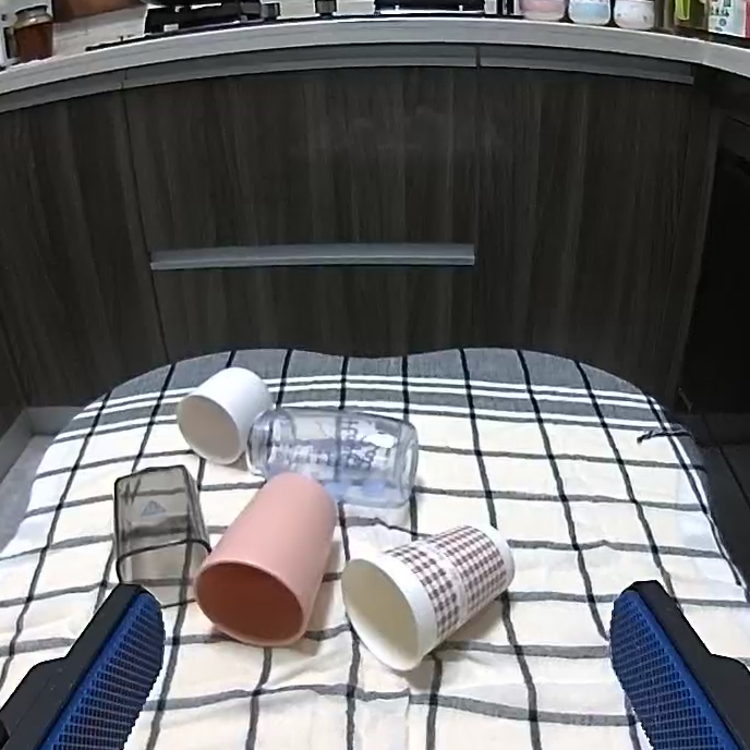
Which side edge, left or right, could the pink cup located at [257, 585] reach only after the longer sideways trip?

Right

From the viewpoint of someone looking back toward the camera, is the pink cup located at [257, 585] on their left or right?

Right

